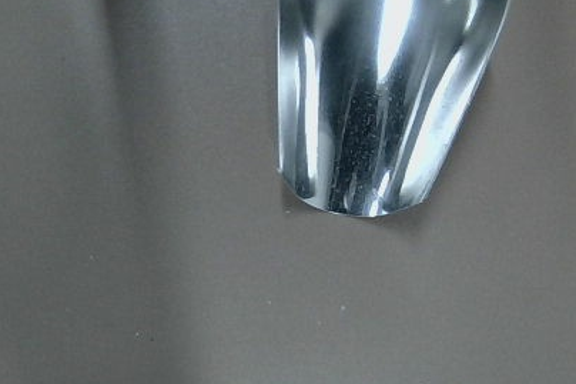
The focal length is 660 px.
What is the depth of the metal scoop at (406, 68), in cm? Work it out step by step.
Real size ≈ 9.2 cm
Edges: (277, 68), (485, 68)
Size in pixels = 485 − 277 = 208 px
Distance = focal length × real size ÷ size in pixels = 660 × 9.2 ÷ 208 = 29.2 cm
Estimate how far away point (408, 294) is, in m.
0.322
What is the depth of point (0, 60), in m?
0.319
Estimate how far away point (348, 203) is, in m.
0.310
